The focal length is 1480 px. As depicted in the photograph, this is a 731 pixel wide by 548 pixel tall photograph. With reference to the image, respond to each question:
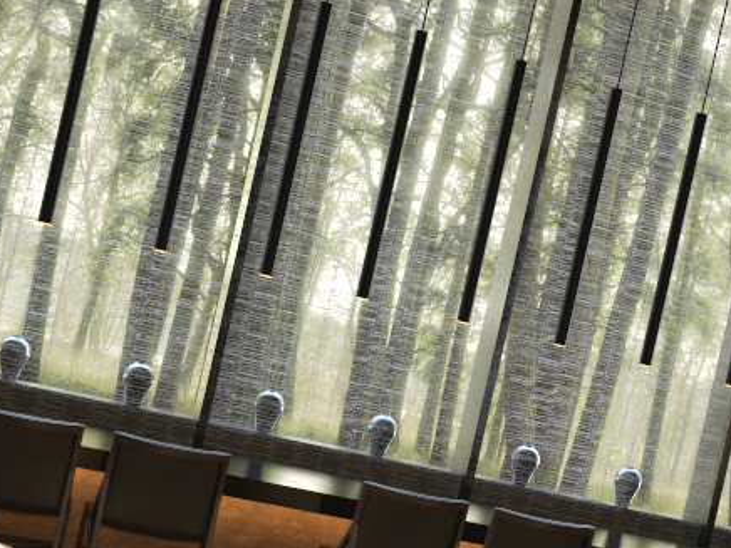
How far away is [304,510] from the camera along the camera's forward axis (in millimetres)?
6448

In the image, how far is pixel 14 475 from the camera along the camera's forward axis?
5818mm

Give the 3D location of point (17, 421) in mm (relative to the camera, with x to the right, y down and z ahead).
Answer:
(-1313, 565, 5739)

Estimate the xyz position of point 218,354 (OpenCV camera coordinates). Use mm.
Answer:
(-769, 430, 7924)

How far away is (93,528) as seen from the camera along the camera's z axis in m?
5.99

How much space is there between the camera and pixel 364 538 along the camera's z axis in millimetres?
6093

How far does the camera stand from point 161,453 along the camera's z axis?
5.84 meters

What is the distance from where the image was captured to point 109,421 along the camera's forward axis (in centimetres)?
788

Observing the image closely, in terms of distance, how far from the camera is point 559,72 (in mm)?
8301

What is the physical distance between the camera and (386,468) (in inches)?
321

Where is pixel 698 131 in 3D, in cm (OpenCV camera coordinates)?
(162, -69, 720)

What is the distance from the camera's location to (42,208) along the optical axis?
661cm
